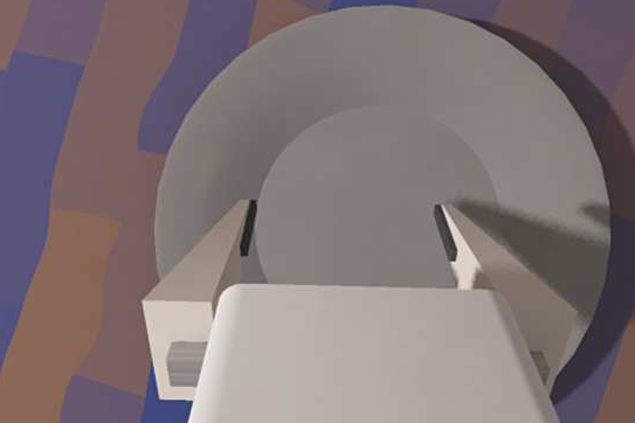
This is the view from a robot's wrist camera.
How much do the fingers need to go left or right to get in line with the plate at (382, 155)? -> About 2.0 cm to the right.
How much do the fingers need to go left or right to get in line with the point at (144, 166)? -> About 9.2 cm to the left.
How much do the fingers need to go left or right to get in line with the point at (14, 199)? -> About 15.4 cm to the left.
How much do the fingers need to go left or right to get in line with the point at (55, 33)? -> About 13.3 cm to the left.
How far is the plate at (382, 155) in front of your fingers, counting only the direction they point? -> 5.7 cm or so.
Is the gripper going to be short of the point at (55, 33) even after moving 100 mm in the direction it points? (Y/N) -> N
